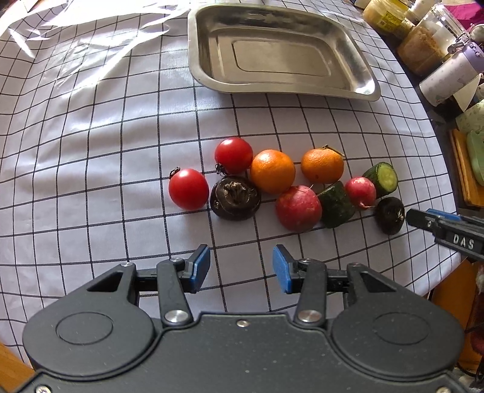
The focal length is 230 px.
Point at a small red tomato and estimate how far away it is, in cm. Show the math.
Pixel: (188, 189)
Edges: (167, 188), (209, 190)
Size in pixels = √((209 - 167)² + (190 - 188)²) = 42 px
True size ≈ 3.5 cm
Depth = focal length · true size / size in pixels = 230 · 3.5 / 42 = 19.2 cm
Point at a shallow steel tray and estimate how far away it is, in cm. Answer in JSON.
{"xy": [281, 48], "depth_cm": 27.2}
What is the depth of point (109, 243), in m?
0.18
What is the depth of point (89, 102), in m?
0.20
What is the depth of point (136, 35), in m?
0.24
